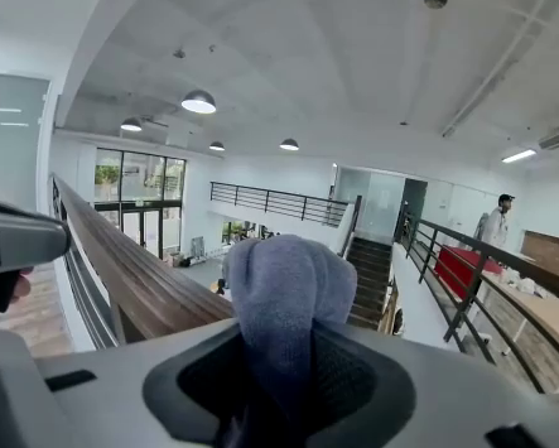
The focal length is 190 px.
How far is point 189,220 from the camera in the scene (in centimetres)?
875.5

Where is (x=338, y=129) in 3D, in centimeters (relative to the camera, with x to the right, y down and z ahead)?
(202.2, -322.2, 603.8)

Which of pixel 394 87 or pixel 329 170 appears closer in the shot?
pixel 394 87

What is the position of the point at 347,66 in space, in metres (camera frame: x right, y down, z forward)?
(1.397, -3.210, 3.170)

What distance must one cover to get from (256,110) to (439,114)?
5.351 m

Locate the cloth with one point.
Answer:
[284,280]

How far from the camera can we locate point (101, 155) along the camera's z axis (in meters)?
5.358

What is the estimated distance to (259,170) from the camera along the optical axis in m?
8.022

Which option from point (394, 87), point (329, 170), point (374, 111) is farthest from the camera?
point (329, 170)

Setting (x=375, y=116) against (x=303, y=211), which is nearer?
(x=375, y=116)

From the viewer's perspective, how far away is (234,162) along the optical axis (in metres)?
8.549

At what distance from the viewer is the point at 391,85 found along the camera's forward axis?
339.5 centimetres

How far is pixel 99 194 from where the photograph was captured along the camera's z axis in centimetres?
564.6

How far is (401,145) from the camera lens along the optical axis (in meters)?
5.354

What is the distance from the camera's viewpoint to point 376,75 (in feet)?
10.542

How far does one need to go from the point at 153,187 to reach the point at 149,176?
0.516 meters

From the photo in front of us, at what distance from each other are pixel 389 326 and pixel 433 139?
18.362ft

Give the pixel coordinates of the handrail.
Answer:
(130, 275)

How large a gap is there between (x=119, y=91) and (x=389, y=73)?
680.8 centimetres
